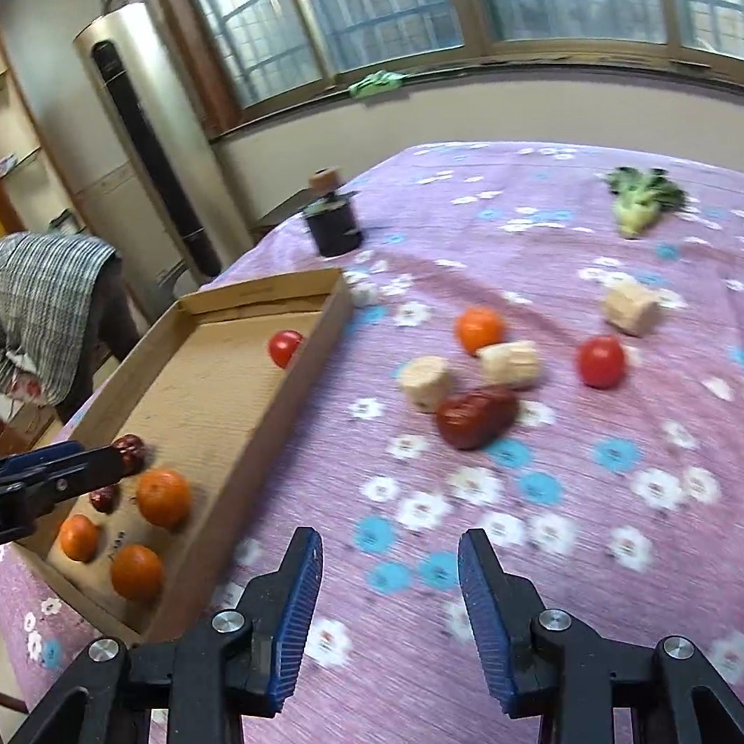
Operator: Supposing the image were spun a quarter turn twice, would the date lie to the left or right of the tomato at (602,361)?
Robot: right
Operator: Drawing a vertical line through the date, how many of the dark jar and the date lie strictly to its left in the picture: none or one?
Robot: one
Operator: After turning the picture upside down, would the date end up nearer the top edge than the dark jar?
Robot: yes
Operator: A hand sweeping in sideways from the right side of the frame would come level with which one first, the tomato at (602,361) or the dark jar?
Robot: the tomato
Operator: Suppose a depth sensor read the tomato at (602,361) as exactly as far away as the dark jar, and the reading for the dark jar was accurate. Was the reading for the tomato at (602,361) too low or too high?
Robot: too high
